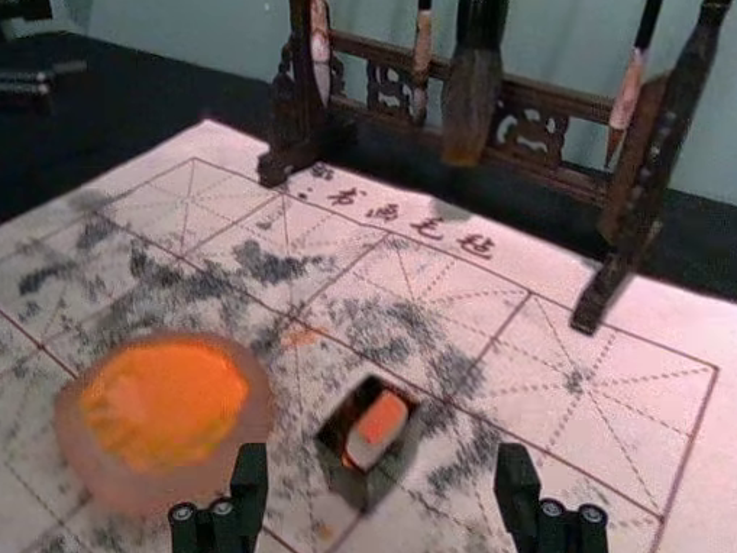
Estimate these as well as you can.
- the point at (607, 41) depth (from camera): 399 mm
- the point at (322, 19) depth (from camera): 370 mm
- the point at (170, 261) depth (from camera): 367 mm
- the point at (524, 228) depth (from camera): 383 mm
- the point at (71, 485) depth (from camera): 246 mm
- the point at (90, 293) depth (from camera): 344 mm
